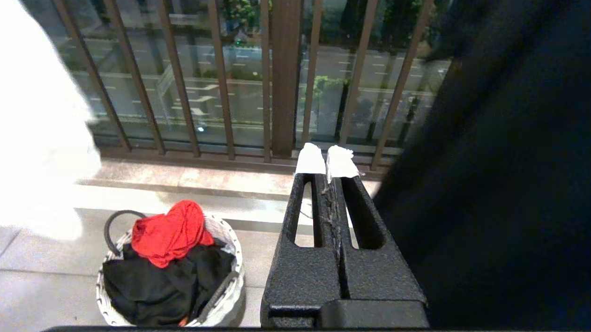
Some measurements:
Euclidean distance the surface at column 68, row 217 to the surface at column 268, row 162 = 35.2 inches
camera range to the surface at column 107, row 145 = 45.3 inches
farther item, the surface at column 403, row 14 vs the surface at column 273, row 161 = the surface at column 273, row 161
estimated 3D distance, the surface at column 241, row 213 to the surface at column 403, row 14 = 34.8 inches
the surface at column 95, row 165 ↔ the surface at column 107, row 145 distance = 3.3 inches
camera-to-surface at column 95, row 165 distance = 44.8 inches
